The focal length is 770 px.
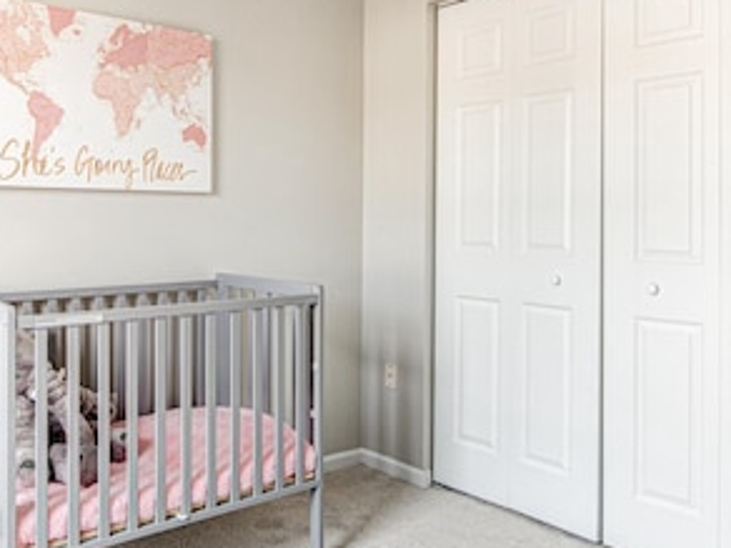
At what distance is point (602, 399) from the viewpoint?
9.00 feet

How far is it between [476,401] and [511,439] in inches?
7.9

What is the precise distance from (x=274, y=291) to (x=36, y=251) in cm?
82

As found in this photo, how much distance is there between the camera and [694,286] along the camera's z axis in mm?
2484

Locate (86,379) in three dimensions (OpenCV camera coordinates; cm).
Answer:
(-96, 35, 260)

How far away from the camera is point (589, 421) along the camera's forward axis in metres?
2.78

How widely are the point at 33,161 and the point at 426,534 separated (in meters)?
1.84

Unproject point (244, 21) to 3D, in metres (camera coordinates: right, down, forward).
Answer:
(-0.48, -1.00, 2.96)

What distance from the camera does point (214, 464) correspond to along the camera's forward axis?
228 centimetres

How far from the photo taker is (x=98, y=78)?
251 cm

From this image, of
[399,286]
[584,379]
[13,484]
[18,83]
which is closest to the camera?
[13,484]

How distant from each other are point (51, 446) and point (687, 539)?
1.93 m

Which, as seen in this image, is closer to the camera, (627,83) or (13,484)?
(13,484)

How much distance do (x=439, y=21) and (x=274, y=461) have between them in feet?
6.16

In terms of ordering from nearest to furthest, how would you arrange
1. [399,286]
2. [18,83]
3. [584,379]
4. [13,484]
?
[13,484] → [18,83] → [584,379] → [399,286]

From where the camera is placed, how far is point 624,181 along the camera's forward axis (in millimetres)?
2622

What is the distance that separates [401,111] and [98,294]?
4.88 ft

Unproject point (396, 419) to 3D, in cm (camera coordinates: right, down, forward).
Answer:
(12, 61, 340)

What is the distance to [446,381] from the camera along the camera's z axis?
3236 millimetres

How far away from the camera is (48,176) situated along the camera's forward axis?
243 centimetres

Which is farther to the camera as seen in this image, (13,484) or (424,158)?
(424,158)

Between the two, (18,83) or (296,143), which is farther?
(296,143)

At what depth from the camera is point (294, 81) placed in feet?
10.3
